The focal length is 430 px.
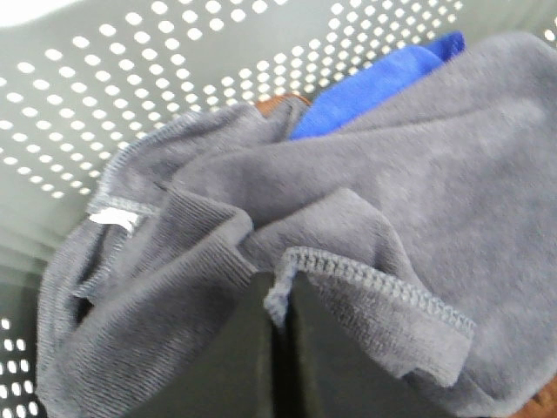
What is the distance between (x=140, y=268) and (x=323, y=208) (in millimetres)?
84

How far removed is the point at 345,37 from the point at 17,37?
0.157 m

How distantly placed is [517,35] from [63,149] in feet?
0.713

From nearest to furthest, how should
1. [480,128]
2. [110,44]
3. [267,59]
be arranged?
[110,44] < [480,128] < [267,59]

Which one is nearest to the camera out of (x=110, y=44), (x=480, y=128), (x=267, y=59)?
(x=110, y=44)

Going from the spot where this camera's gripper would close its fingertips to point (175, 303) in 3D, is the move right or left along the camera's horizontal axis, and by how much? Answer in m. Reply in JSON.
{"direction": "left", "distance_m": 0.037}

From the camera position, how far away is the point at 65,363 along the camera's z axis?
167 millimetres

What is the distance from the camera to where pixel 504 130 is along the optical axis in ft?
0.647

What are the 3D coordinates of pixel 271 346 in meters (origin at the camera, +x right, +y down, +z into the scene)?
(-0.001, 0.033, 0.091)

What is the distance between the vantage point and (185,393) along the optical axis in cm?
6.5

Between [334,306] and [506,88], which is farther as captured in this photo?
[506,88]

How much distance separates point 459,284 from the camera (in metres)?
0.190

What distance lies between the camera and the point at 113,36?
0.518 feet

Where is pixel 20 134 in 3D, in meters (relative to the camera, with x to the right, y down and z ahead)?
(-0.102, -0.022, 0.172)

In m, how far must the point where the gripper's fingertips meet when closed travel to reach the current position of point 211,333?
0.049

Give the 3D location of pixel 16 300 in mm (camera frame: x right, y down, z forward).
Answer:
(-132, 56, 220)

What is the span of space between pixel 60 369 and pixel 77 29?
0.127 m

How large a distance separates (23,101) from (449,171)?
0.178m

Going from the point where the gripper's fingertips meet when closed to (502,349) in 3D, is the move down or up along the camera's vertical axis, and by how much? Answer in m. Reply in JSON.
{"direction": "down", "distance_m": 0.033}

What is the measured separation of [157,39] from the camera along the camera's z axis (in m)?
0.170

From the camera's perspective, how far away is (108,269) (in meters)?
0.212

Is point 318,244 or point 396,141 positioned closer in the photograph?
point 318,244

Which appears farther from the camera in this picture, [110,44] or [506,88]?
[506,88]

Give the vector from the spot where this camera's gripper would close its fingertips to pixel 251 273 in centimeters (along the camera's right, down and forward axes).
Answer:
(-0.9, -0.2, 3.1)

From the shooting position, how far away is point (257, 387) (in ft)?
0.217

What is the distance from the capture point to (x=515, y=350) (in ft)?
0.578

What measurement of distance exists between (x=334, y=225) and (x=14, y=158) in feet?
0.444
